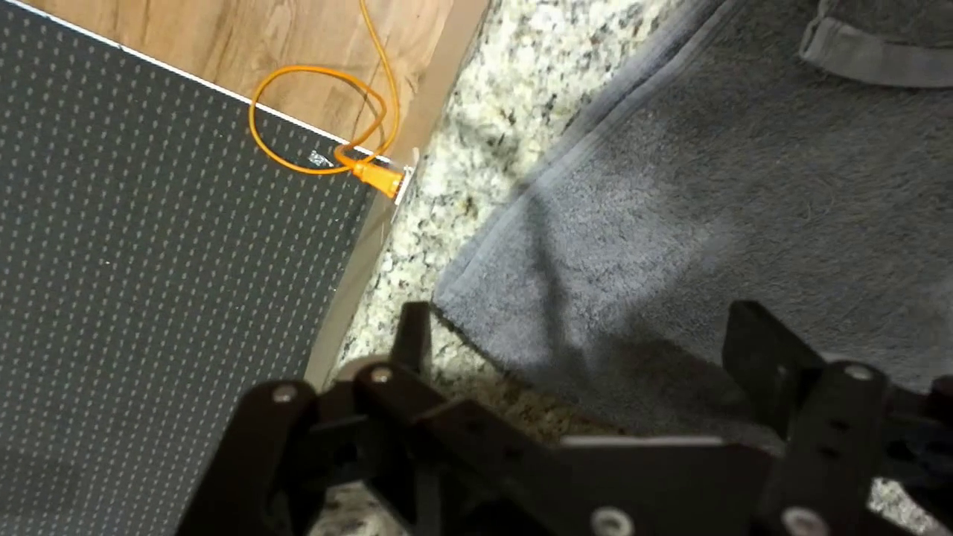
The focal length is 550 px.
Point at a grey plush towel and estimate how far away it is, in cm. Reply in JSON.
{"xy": [742, 179], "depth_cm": 27.1}
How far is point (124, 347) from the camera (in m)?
1.161
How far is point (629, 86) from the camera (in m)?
0.267
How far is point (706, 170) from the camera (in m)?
0.269
